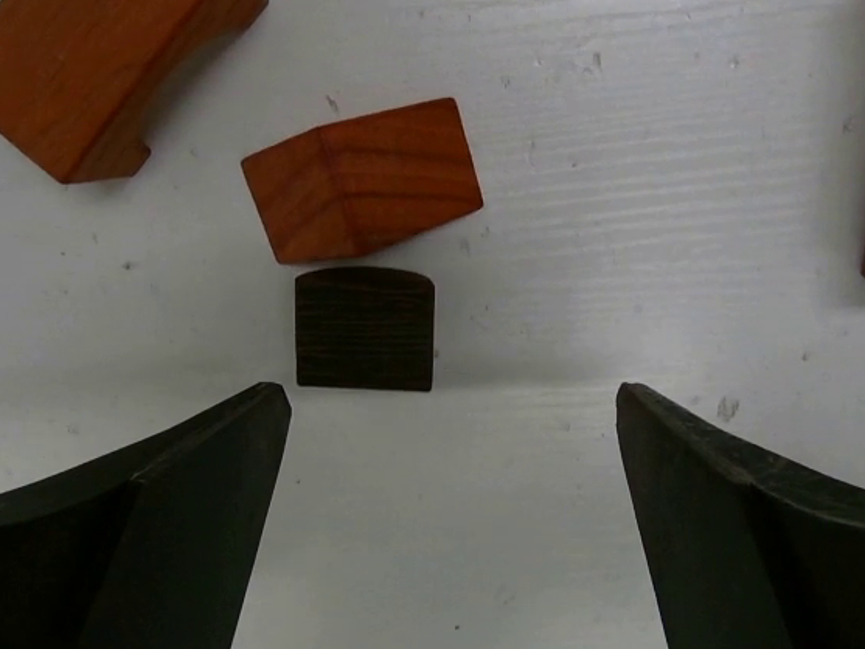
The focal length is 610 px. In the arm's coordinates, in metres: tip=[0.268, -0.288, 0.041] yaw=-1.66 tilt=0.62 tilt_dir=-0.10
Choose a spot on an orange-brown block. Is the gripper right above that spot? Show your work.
Orange-brown block: pixel (348, 188)
Where the gripper would land: (450, 360)
Gap right in the image ≈ -0.020 m
Gap up in the image ≈ 0.049 m
Image right, in the arm's axes = (cos(yaw), sin(yaw)) = (cos(-1.66), sin(-1.66)) = (-0.089, -0.996)
Image up, in the arm's axes = (-sin(yaw), cos(yaw)) = (0.996, -0.089)
Move = gap right × image right + gap up × image up = -0.020 × (-0.089, -0.996) + 0.049 × (0.996, -0.089) = (0.051, 0.016) m
New position = tip + move = (0.268, -0.288) + (0.051, 0.016) = (0.319, -0.272) m
Distance to move = √(0.051² + 0.016²) = 0.053 m
Lined up (within 0.02 m)? 0.053 ≥ 0.02, so no
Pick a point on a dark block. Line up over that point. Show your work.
Dark block: pixel (362, 319)
Where the gripper would land: (450, 360)
Gap right in the image ≈ -0.022 m
Gap up in the image ≈ 0.017 m
Image right, in the arm's axes = (cos(yaw), sin(yaw)) = (cos(-1.66), sin(-1.66)) = (-0.089, -0.996)
Image up, in the arm's axes = (-sin(yaw), cos(yaw)) = (0.996, -0.089)
Move = gap right × image right + gap up × image up = -0.022 × (-0.089, -0.996) + 0.017 × (0.996, -0.089) = (0.019, 0.020) m
New position = tip + move = (0.268, -0.288) + (0.019, 0.020) = (0.287, -0.268) m
Distance to move = √(0.019² + 0.020²) = 0.028 m
Lined up before the move (within 0.02 m)? 0.028 ≥ 0.02, so no
